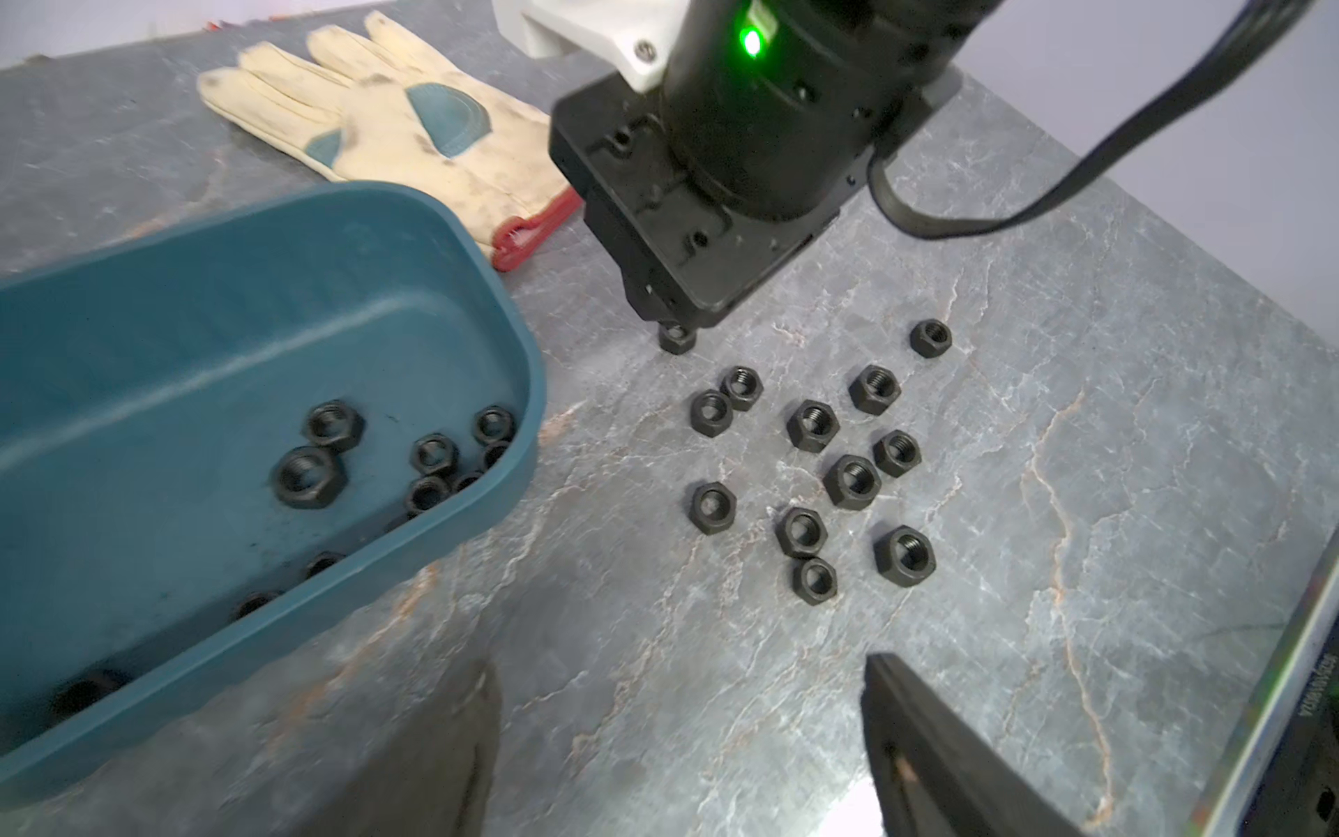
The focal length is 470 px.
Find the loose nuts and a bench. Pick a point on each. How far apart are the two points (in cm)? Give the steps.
Loose nuts: pixel (814, 427), depth ~ 26.1 cm
Bench: pixel (1086, 472), depth ~ 27.5 cm
Difference across the image ~ 16.5 cm
Depth difference = 27.5 - 26.1 = 1.4 cm
Straight-line distance = sqrt(difference across the image**2 + depth difference**2) = sqrt(16.5**2 + 1.4**2) = 16.6 cm
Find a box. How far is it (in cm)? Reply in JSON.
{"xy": [217, 305], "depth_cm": 21.4}
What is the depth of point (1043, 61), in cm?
42.4
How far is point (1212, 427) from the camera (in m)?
0.302
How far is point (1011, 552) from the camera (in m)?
0.246
